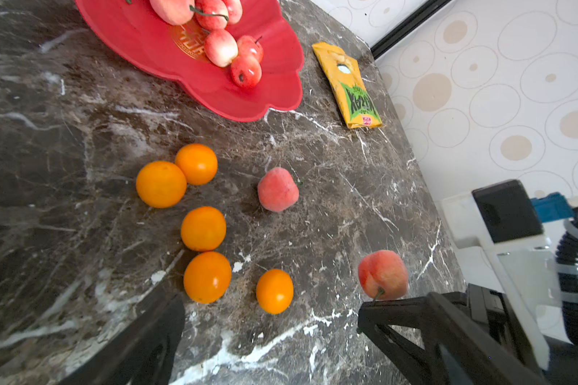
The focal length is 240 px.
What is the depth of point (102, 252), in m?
0.159
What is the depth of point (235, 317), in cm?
20.1
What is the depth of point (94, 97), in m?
0.189
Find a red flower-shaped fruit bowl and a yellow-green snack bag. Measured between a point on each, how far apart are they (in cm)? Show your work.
Red flower-shaped fruit bowl: at (163, 47), depth ≈ 24.3 cm
Yellow-green snack bag: at (360, 115), depth ≈ 48.8 cm
Gap across the image ≈ 25.8 cm
Depth gap = 48.8 − 24.3 = 24.5 cm
Total distance = √(gap across the image² + depth gap²) = √(25.8² + 24.5²) = 35.6 cm
